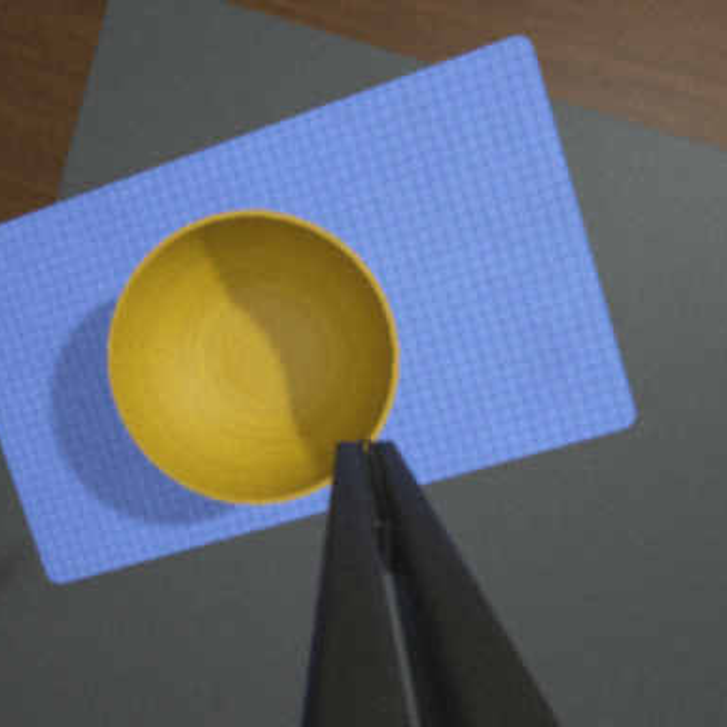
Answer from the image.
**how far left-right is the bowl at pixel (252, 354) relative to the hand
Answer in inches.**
left: 1.9

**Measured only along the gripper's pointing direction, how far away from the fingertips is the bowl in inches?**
6.4

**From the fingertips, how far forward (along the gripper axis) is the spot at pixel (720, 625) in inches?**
4.1

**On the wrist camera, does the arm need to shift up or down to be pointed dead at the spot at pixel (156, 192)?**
up

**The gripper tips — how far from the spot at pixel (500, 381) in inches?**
7.3

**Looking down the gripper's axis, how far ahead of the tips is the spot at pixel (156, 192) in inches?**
7.8

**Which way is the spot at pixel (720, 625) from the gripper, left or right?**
right

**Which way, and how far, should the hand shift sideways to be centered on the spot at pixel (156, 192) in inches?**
left: 4.2

